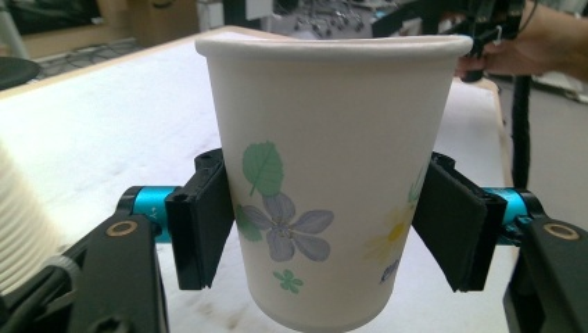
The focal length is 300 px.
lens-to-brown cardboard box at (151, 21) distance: 87.1 inches
